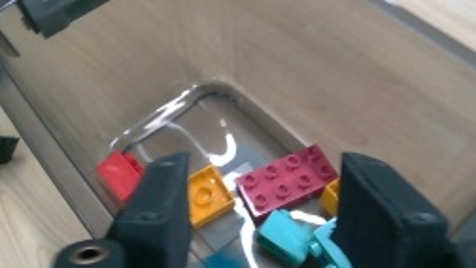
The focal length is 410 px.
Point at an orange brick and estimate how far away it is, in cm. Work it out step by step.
Pixel: (210, 195)
Edges: (194, 174), (216, 218)
Span in the image = sqrt((216 - 194)**2 + (218 - 174)**2) = 49 px
Physical span ~ 3.3 cm
Distance from the camera = focal length * physical span / span in the image = 410 * 3.3 / 49 = 27.6 cm
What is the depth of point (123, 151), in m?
0.31
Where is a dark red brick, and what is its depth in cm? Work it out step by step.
Pixel: (286, 178)
Edges: (244, 201), (328, 163)
Span in the image = sqrt((328 - 244)**2 + (201 - 163)**2) = 92 px
Physical span ~ 6.2 cm
Distance from the camera = focal length * physical span / span in the image = 410 * 6.2 / 92 = 27.6 cm
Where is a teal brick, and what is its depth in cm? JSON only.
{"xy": [286, 238], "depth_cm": 24.6}
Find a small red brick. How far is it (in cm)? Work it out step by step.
Pixel: (119, 174)
Edges: (108, 187), (136, 159)
Span in the image = sqrt((136 - 108)**2 + (187 - 159)**2) = 40 px
Physical span ~ 2.6 cm
Distance from the camera = focal length * physical span / span in the image = 410 * 2.6 / 40 = 26.6 cm
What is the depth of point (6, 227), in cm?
28.6
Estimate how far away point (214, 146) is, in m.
0.31
